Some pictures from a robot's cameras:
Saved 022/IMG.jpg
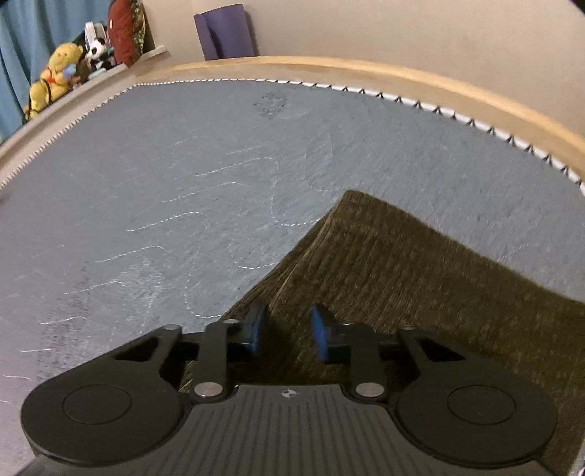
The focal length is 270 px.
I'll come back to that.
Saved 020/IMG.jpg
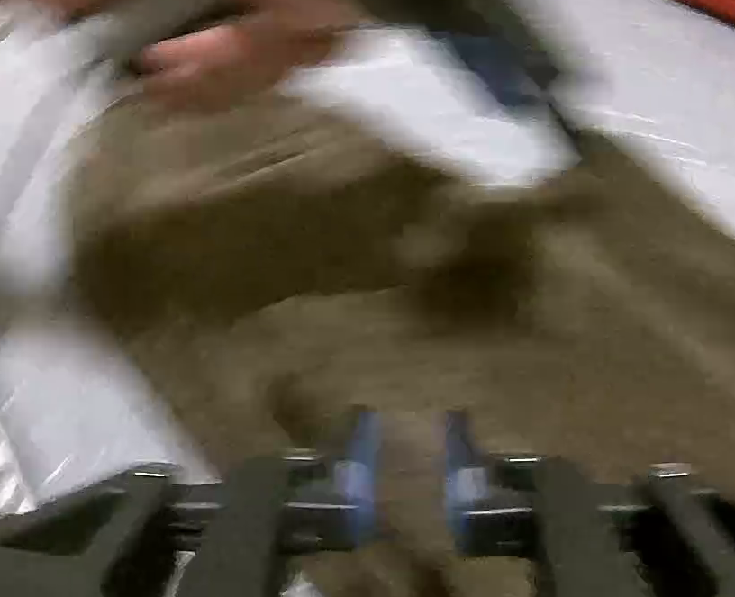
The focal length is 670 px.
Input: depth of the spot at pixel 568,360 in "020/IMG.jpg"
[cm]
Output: 30.7 cm
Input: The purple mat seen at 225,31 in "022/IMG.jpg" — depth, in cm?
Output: 76.9 cm
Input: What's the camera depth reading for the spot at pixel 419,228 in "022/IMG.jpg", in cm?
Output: 16.0 cm
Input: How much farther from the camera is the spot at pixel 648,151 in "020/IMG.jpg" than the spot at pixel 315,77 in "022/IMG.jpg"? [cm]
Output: 7.9 cm
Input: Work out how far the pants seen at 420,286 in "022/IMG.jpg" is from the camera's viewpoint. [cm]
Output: 14.3 cm
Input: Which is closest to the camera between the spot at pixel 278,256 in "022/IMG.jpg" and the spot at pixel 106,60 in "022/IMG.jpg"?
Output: The spot at pixel 278,256 in "022/IMG.jpg"
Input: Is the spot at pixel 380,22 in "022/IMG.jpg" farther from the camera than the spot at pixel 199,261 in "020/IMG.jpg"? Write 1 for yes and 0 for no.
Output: 1
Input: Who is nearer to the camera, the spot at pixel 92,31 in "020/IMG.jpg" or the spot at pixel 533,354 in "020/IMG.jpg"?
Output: The spot at pixel 92,31 in "020/IMG.jpg"
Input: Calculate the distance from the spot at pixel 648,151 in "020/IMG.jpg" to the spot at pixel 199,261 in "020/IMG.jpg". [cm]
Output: 36.9 cm
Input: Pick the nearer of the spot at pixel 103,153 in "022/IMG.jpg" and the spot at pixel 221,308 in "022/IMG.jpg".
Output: The spot at pixel 221,308 in "022/IMG.jpg"
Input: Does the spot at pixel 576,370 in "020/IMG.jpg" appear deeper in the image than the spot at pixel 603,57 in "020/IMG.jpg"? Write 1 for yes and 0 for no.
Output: 0
